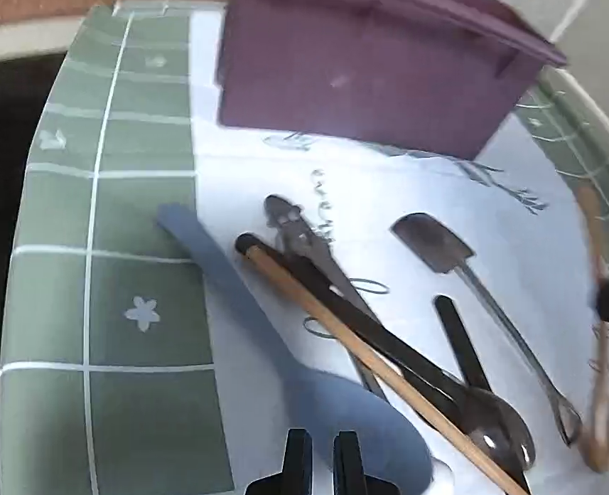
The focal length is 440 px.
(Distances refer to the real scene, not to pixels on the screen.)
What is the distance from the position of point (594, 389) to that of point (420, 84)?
0.200 meters

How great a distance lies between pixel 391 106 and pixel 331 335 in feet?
0.465

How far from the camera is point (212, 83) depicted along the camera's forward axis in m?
0.263

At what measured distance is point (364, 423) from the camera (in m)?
0.145

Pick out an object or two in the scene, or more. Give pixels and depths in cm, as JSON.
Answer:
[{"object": "dark ladle", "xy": [487, 422], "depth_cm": 17.1}, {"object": "wooden chopstick", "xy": [388, 373], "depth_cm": 16.8}, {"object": "black spatula", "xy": [434, 245], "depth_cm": 22.8}, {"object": "blue spoon", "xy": [317, 394], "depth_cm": 15.7}]

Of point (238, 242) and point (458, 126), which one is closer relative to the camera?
point (238, 242)

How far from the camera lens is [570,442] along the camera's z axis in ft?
0.579

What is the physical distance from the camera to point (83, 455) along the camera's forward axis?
0.117m

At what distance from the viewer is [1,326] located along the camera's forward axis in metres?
0.133

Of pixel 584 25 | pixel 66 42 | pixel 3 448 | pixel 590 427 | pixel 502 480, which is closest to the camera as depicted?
pixel 3 448

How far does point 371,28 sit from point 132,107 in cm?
13.4

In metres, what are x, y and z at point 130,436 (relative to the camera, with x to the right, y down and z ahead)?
(-0.059, 0.061, 0.128)

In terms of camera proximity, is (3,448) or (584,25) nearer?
(3,448)

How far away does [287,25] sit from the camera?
19.1cm

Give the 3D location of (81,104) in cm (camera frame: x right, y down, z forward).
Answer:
(-12.2, -8.4, 21.2)

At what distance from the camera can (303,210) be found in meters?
0.215

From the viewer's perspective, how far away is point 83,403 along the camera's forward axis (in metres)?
0.127

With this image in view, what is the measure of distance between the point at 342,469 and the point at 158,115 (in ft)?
0.680
